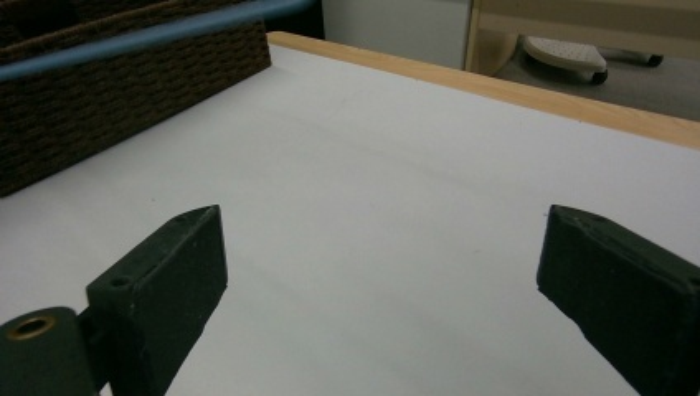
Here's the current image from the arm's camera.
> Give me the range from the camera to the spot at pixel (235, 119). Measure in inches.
~17.0 inches
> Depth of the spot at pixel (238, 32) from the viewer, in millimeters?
~476 millimeters
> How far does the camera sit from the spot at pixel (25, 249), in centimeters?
~30.0 centimeters
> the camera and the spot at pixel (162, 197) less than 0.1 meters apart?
no
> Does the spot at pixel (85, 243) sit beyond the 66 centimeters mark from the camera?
no
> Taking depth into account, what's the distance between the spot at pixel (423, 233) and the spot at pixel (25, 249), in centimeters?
~33.1 centimeters
